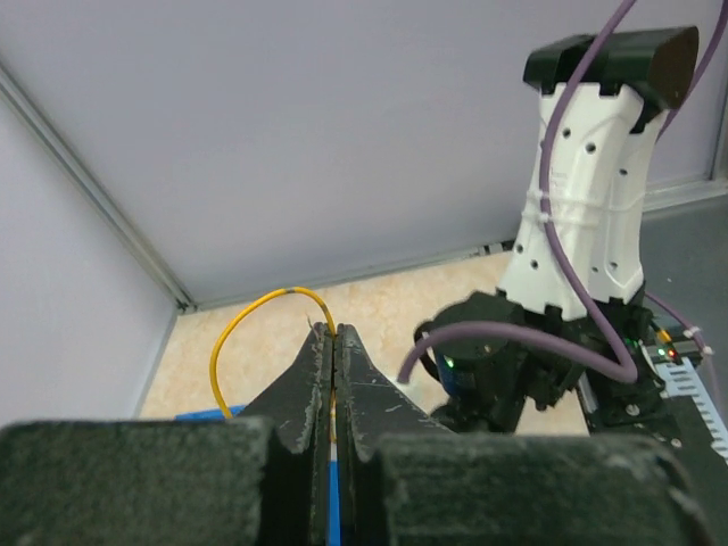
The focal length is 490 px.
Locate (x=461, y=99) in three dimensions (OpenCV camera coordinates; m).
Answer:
(0.144, -0.258, 0.739)

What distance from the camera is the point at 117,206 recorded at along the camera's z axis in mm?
898

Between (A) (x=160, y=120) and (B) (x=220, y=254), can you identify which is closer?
(A) (x=160, y=120)

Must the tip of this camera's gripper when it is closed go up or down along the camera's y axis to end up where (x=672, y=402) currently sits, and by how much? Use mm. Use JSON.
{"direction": "down", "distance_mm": 131}

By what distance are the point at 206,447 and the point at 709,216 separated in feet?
2.977

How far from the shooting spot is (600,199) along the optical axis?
0.393m

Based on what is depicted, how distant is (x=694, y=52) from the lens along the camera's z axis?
0.404 meters

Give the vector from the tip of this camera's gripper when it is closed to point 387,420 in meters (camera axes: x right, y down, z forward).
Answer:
(0.013, 0.004, -0.070)

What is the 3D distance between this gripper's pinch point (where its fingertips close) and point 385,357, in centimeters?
63.2

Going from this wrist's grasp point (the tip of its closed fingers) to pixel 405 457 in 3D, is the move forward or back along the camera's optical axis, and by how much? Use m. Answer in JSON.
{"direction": "back", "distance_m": 0.116}

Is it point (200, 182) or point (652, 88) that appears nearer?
point (652, 88)

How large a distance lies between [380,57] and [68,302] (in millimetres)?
628

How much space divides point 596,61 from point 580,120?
43mm

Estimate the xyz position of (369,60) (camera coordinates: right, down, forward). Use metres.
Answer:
(0.007, -0.303, 0.703)

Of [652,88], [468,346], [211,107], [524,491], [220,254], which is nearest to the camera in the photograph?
[524,491]

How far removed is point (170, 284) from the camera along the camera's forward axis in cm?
101.9

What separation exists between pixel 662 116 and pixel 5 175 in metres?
0.847

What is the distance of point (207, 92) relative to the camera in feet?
2.437

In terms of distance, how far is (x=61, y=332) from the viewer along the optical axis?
75.8cm

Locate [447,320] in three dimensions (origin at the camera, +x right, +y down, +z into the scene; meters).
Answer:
(0.059, 0.034, 0.356)

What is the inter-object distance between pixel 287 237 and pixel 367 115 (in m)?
0.291

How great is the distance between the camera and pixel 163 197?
2.901ft

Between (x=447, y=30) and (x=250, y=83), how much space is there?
0.293 meters

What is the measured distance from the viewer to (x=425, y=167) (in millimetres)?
821

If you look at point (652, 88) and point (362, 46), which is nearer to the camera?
point (652, 88)

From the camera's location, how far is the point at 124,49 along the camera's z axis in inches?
27.57

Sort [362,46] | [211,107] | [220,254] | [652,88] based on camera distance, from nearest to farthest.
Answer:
[652,88]
[362,46]
[211,107]
[220,254]
